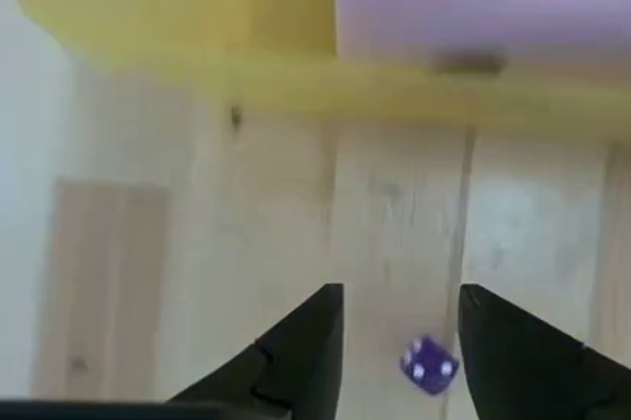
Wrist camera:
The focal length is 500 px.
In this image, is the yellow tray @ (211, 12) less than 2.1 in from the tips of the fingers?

no

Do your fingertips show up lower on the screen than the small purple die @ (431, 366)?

no

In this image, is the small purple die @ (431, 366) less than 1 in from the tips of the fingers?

no

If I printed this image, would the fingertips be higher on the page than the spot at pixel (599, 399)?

yes

